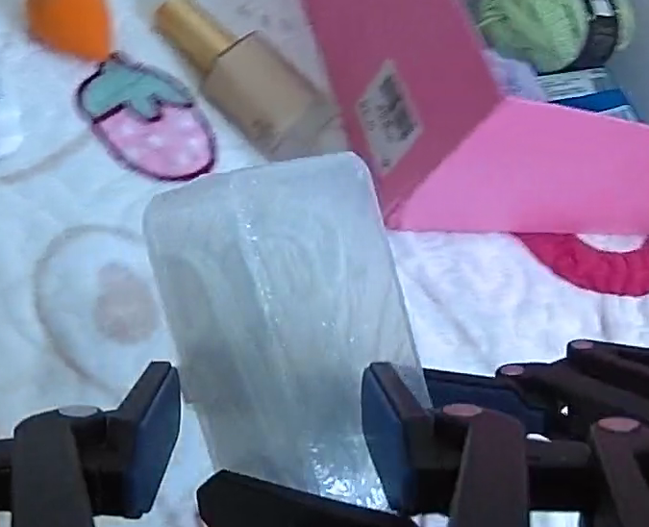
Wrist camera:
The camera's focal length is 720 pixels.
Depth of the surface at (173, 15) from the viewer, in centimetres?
Approximately 35.6 centimetres.
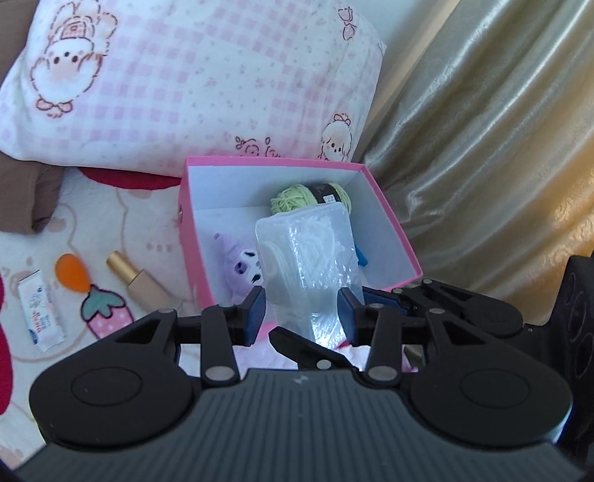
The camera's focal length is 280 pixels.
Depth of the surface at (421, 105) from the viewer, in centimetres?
Approximately 56.1 centimetres.
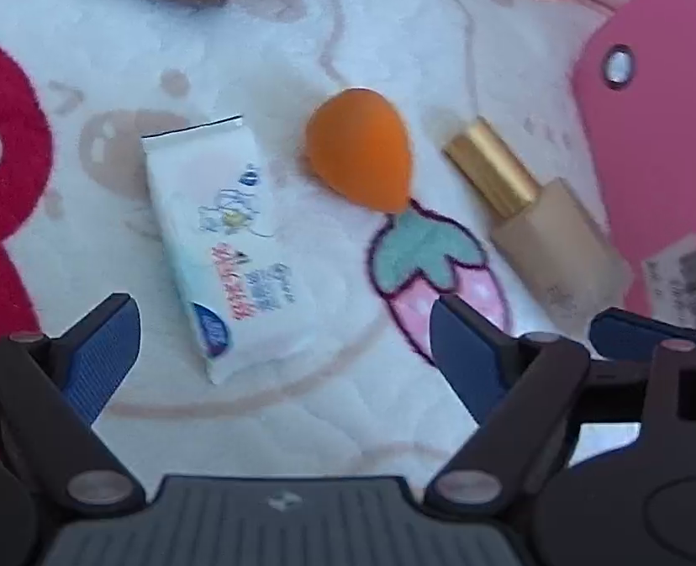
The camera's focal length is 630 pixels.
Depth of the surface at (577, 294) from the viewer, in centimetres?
Approximately 27.2 centimetres.
